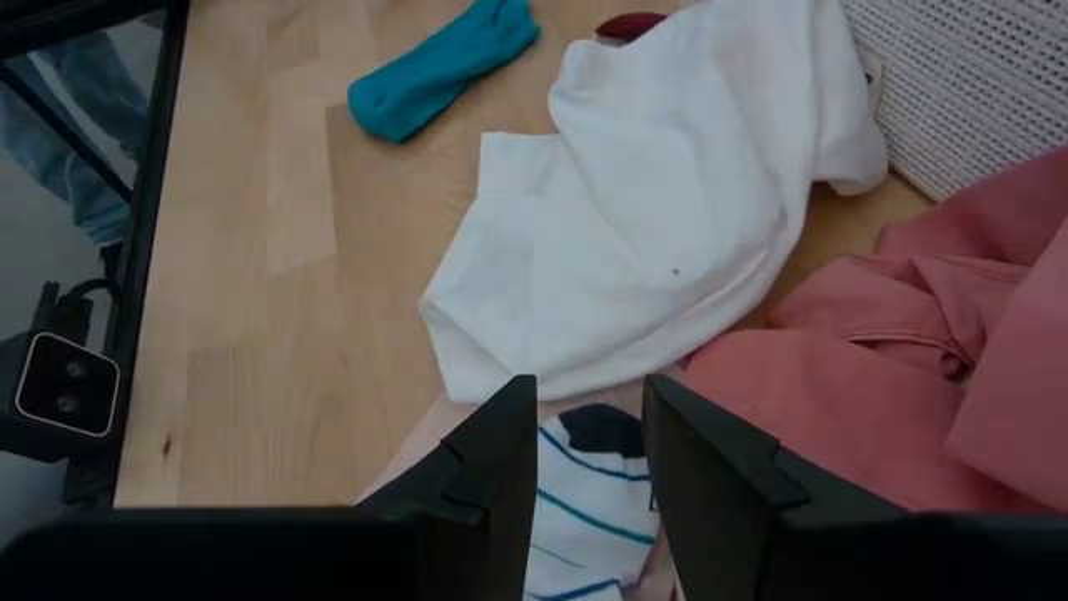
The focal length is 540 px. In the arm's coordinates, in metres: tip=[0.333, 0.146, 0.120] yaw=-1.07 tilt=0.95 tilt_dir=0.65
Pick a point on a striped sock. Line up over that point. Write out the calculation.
Striped sock: at (594, 515)
Going straight down, the gripper lands at: (623, 507)
Gap right in the picture ~ -0.010 m
Gap up in the picture ~ -0.001 m
Picture right, in the arm's axes = (cos(yaw), sin(yaw)) = (cos(-1.07), sin(-1.07)) = (0.480, -0.877)
Picture up, in the arm's axes = (-sin(yaw), cos(yaw)) = (0.877, 0.480)
Move = gap right * picture right + gap up * picture up = -0.010 * (0.480, -0.877) + (-0.001) * (0.877, 0.480) = (-0.006, 0.008) m
Target = tip + move = (0.333, 0.146) + (-0.006, 0.008) = (0.327, 0.154) m
Length of the move = sqrt((-0.006)**2 + 0.008**2) = 0.010 m
Lined up before moving (within 0.02 m)? 0.010 < 0.02, so yes
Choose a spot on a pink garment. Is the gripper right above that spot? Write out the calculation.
Pink garment: at (921, 316)
Going straight down, the gripper lands at: (623, 507)
Gap right in the picture ~ 0.115 m
Gap up in the picture ~ 0.061 m
Picture right, in the arm's axes = (cos(yaw), sin(yaw)) = (cos(-1.07), sin(-1.07)) = (0.480, -0.877)
Picture up, in the arm's axes = (-sin(yaw), cos(yaw)) = (0.877, 0.480)
Move = gap right * picture right + gap up * picture up = 0.115 * (0.480, -0.877) + 0.061 * (0.877, 0.480) = (0.109, -0.072) m
Target = tip + move = (0.333, 0.146) + (0.109, -0.072) = (0.442, 0.074) m
Length of the move = sqrt(0.109**2 + (-0.072)**2) = 0.131 m
Lined up (within 0.02 m)? 0.131 >= 0.02, so no
